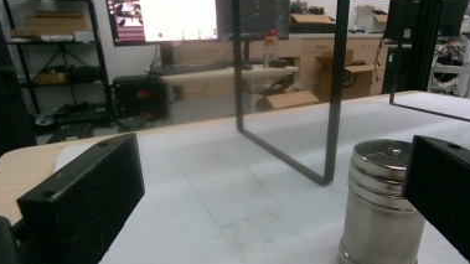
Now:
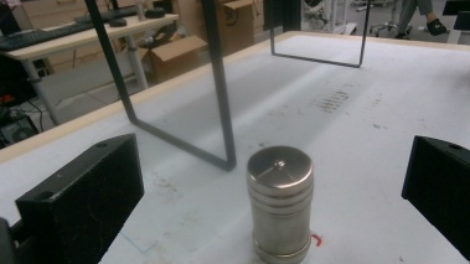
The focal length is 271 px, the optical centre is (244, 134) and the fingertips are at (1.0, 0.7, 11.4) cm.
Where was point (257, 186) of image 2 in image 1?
[364, 164]
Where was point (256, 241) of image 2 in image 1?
[343, 250]
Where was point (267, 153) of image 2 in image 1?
[380, 141]
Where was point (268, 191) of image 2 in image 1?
[377, 170]
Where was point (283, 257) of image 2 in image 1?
out of view
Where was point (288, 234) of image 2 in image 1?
[389, 241]
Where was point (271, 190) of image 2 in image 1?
[380, 169]
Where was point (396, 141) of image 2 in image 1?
out of view
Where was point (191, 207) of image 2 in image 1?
[276, 205]
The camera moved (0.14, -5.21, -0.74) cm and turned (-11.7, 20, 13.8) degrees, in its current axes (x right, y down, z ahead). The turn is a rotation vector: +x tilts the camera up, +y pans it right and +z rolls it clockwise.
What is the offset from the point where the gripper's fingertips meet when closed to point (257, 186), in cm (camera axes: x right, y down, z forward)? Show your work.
In image 1: (364, 164)
Lens distortion: small
Corrected for the turn = (364, 164) rotated by (11.7, -20, -13.8) degrees = (260, 92)
Shift in y = 92 − 186 = -94 px
Pixels from centre = 92 − 134 = -42 px
Depth = (focal length × move down − pixels from centre × move ahead) ÷ shift = (271 × (-5.21) − (-42) × (-0.74)) ÷ (-94) = (-1411.91 − 31.08) ÷ (-94) = -1442.99 ÷ (-94) = 15.4 cm
Right of the camera = (x − centre x) × depth ÷ focal length = (257 − 244) × 15.4 ÷ 271 = 0.7 cm
Down from the camera = (y − centre y) × depth ÷ focal length = (186 − 134) × 15.4 ÷ 271 = 3.0 cm
Offset = (right, down, depth) − fingertips = (0.7, 3.0, 15.4) − (1.0, 0.7, 11.4) = (-0.3, 2.3, 4.0) cm
Between the fingers? no
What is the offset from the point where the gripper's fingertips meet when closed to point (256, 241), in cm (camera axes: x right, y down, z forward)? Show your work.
In image 1: (343, 250)
Lens distortion: small
Corrected for the turn = (343, 250) rotated by (11.7, -20, -13.8) degrees = (258, 171)
Shift in y = 171 − 241 = -70 px
Pixels from centre = 171 − 134 = 37 px
Depth = (focal length × move down − pixels from centre × move ahead) ÷ shift = (271 × (-5.21) − 37 × (-0.74)) ÷ (-70) = (-1411.91 − (-27.38)) ÷ (-70) = -1384.53 ÷ (-70) = 19.8 cm
Right of the camera = (x − centre x) × depth ÷ focal length = (256 − 244) × 19.8 ÷ 271 = 0.9 cm
Down from the camera = (y − centre y) × depth ÷ focal length = (241 − 134) × 19.8 ÷ 271 = 7.8 cm
Offset = (right, down, depth) − fingertips = (0.9, 7.8, 19.8) − (1.0, 0.7, 11.4) = (-0.1, 7.1, 8.4) cm
Between the fingers? no
